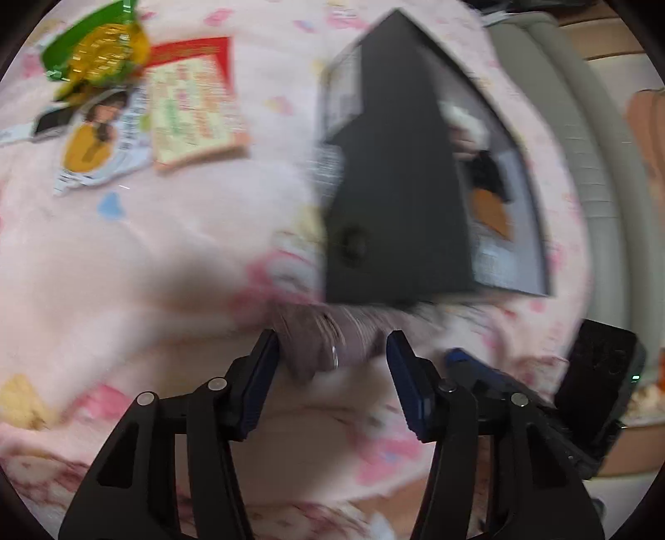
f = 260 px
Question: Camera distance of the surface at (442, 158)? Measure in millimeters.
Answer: Close to 81 mm.

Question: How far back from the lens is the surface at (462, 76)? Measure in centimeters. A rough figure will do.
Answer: About 18 cm from the camera.

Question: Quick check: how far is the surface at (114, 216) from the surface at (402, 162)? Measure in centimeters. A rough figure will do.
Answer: About 13 cm.

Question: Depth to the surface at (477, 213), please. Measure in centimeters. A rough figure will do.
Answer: Maybe 22 cm.

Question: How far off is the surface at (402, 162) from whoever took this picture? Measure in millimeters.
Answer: Depth: 98 mm.

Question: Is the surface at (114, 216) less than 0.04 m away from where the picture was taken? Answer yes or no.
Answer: No.

